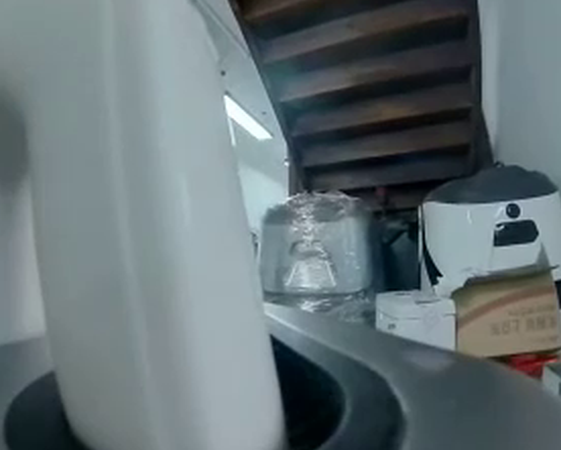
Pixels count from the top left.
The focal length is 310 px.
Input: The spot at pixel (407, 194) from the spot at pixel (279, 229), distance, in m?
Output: 1.37 m.
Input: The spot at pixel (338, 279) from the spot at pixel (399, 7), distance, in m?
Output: 1.45 m.
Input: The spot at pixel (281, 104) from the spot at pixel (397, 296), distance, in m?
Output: 1.44 m.
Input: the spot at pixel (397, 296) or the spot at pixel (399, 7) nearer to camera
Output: The spot at pixel (397, 296).
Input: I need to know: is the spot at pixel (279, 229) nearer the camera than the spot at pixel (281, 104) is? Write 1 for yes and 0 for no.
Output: 1
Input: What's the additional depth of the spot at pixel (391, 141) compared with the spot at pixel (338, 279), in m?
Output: 0.78 m.
